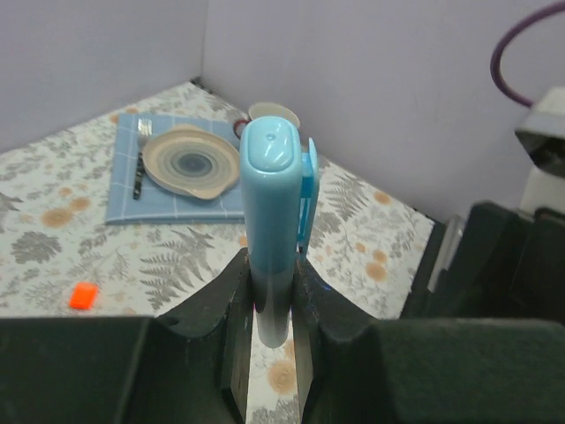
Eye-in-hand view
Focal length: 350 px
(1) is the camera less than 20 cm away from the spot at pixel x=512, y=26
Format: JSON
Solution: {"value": false}
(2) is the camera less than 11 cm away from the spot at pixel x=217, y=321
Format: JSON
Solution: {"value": true}
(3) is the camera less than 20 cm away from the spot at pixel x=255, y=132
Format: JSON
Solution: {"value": true}
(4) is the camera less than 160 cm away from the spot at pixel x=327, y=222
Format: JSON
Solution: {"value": true}
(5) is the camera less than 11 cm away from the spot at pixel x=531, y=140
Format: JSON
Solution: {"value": false}
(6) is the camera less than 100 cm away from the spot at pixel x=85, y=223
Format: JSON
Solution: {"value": true}
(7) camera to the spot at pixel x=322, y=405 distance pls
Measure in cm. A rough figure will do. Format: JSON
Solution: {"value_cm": 6}
